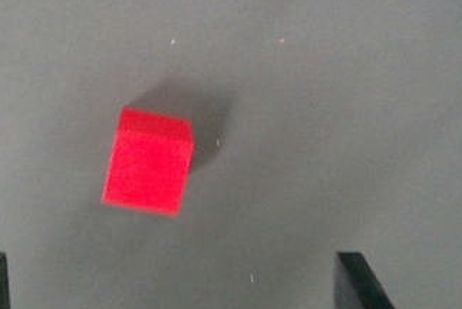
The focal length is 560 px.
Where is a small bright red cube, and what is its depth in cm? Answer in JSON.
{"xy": [152, 145], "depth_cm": 24.0}
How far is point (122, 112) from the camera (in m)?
0.271
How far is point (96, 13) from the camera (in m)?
0.267
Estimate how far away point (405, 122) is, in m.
0.288
